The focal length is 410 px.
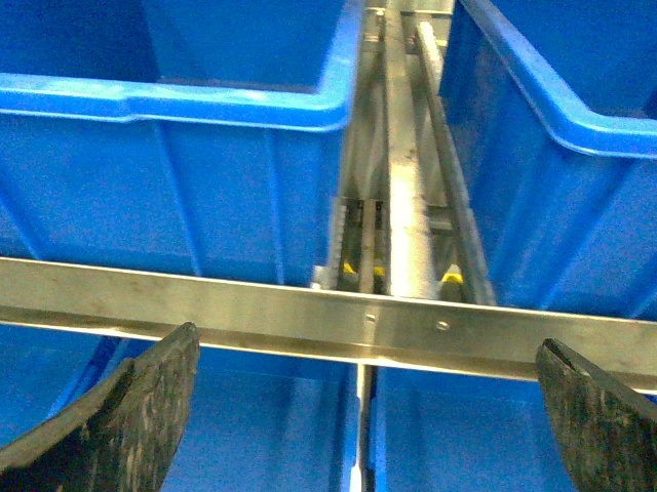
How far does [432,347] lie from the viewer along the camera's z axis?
32.4 centimetres

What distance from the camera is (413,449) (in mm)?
767

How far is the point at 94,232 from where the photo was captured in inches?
12.03

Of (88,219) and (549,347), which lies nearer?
(549,347)

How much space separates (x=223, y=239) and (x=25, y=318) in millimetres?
199

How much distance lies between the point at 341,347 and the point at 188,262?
13.9 centimetres

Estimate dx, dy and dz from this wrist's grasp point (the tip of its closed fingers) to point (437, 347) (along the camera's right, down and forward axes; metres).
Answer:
(0.078, 0.055, 0.221)

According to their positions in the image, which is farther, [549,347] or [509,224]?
[509,224]

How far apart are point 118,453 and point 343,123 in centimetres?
19.5

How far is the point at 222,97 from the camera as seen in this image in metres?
0.22

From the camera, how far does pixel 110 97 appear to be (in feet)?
0.71

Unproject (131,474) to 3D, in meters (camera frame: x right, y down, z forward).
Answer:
(-0.036, 0.041, 0.075)

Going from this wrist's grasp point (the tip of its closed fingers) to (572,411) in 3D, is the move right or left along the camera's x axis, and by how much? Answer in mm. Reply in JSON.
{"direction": "right", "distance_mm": 46}

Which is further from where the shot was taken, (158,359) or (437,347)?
(437,347)

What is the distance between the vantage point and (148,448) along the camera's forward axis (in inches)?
3.12

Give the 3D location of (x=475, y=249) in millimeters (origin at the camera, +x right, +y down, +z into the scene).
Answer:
(131, -2, 362)

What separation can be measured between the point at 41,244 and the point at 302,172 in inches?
8.75

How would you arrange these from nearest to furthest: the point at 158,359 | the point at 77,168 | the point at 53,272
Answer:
the point at 158,359, the point at 77,168, the point at 53,272

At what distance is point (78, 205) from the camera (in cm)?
28.6

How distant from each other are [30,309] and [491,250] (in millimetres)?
392

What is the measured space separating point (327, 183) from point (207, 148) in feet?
0.25

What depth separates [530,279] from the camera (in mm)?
298

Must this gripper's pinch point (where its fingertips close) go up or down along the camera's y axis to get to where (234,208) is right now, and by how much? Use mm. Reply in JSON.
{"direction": "up", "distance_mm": 50}

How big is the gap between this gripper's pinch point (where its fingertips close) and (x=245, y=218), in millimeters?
199

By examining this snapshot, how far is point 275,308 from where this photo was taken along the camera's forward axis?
0.31 meters

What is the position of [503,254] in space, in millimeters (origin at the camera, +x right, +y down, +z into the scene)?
(135, 3, 314)

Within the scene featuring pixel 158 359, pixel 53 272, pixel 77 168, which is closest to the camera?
pixel 158 359
